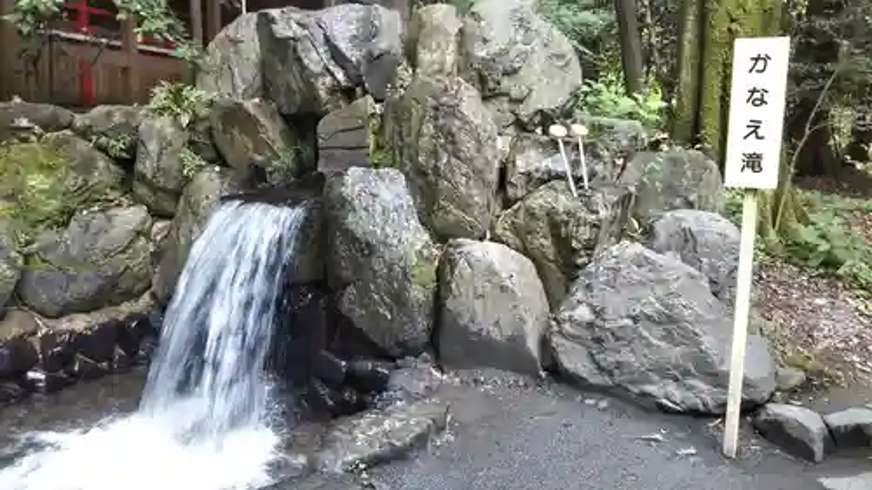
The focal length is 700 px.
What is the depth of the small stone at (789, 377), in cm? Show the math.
Opposite edges: (775, 378), (806, 378)
Physical span ≈ 23.8 cm
Span in pixels = 806 - 775 = 31 px
Depth = focal length × physical span / span in pixels = 700 × 23.8 / 31 = 537.4 cm
